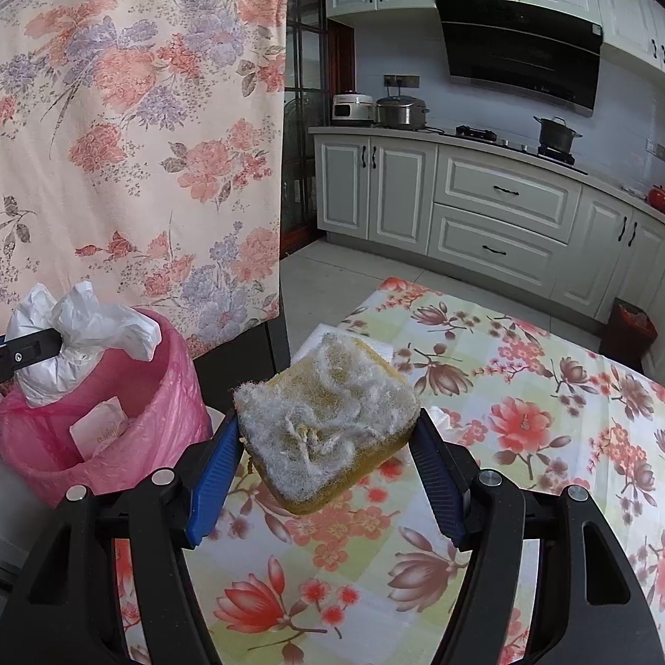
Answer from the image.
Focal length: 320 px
From the sponge located at x=327, y=424 to the paper slip located at x=103, y=427 it is 378 millimetres.
The distance of the floral table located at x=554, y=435 from the bag located at x=79, y=342 is about 416 millimetres.
Side to side, the width of the sponge is about 60 millimetres.
The range from the camera to the paper slip is 325 millimetres.
